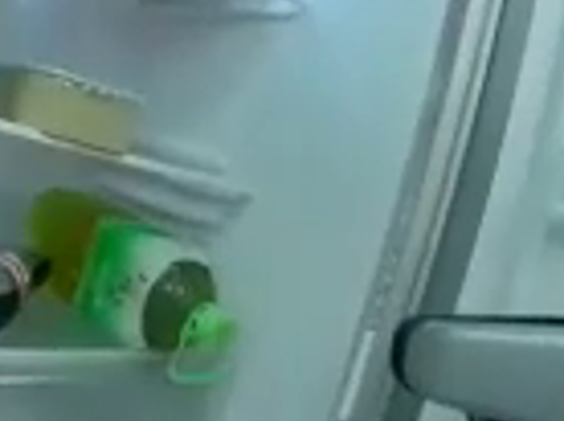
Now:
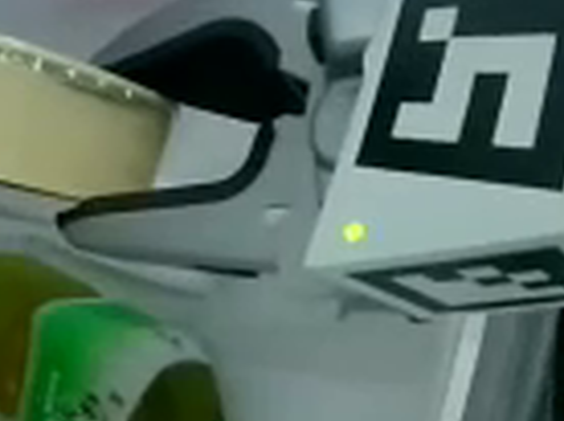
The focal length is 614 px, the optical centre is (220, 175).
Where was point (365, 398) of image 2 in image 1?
[314, 299]
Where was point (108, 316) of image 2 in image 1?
[140, 230]
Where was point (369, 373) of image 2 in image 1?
[318, 282]
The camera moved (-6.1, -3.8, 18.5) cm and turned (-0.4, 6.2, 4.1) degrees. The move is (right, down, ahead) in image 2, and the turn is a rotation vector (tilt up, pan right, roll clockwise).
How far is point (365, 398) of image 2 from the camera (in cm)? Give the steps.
Match in image 1: (314, 299)
Lens distortion: too large to triangulate
Estimated depth ≈ 38.3 cm
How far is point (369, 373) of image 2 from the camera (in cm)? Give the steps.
Match in image 1: (318, 282)
Lens distortion: too large to triangulate
Estimated depth ≈ 38.4 cm
